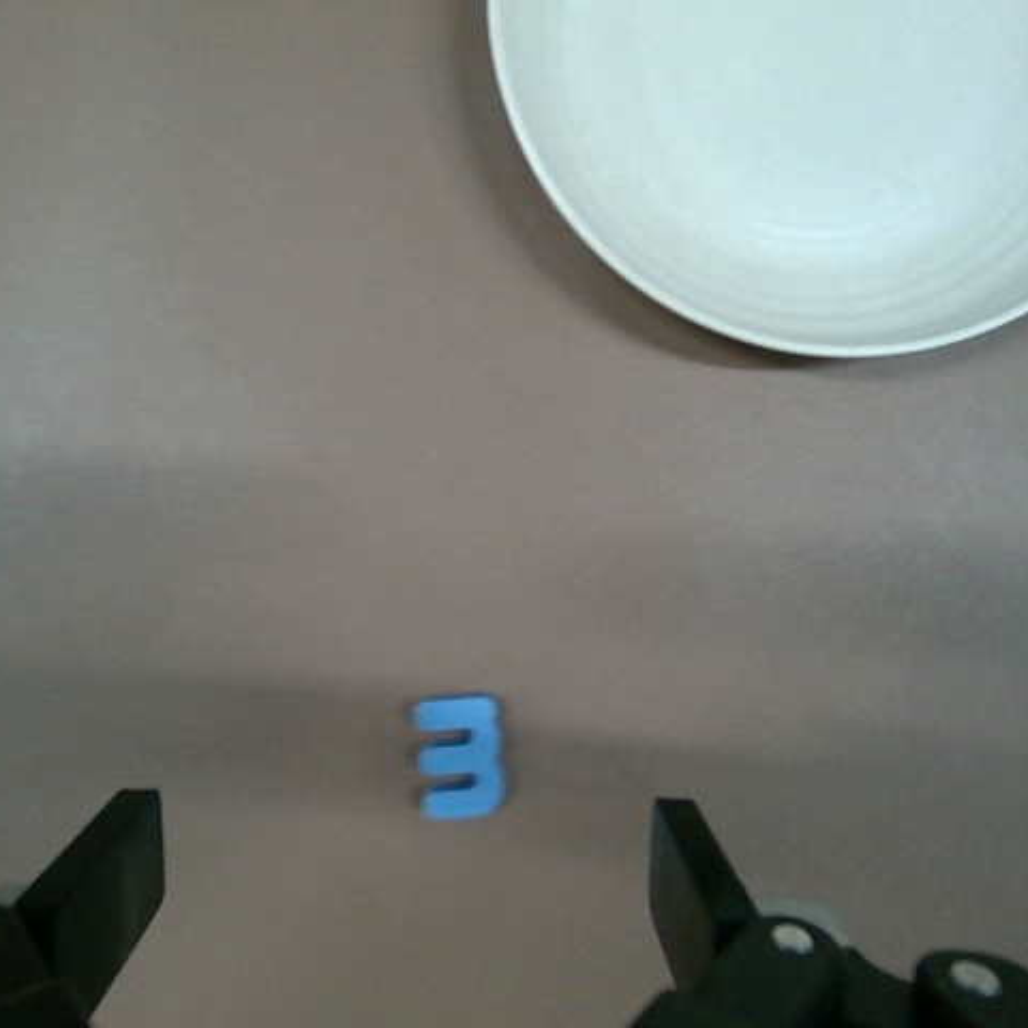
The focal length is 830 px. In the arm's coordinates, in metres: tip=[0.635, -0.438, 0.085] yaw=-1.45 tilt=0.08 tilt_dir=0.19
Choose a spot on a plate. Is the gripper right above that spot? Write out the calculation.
Plate: at (823, 176)
Where the gripper would land: (429, 726)
Error right in the picture ≈ 0.120 m
Error up in the picture ≈ 0.162 m
Picture right, in the arm's axes = (cos(yaw), sin(yaw)) = (cos(-1.45), sin(-1.45)) = (0.121, -0.993)
Picture up, in the arm's axes = (-sin(yaw), cos(yaw)) = (0.993, 0.121)
Move = error right · picture right + error up · picture up = 0.120 · (0.121, -0.993) + 0.162 · (0.993, 0.121) = (0.175, -0.100) m
Goal = tip + move = (0.635, -0.438) + (0.175, -0.100) = (0.810, -0.538) m
Length of the move = √(0.175² + (-0.100)²) = 0.202 m
Lined up (within 0.02 m)? 0.202 ≥ 0.02, so no
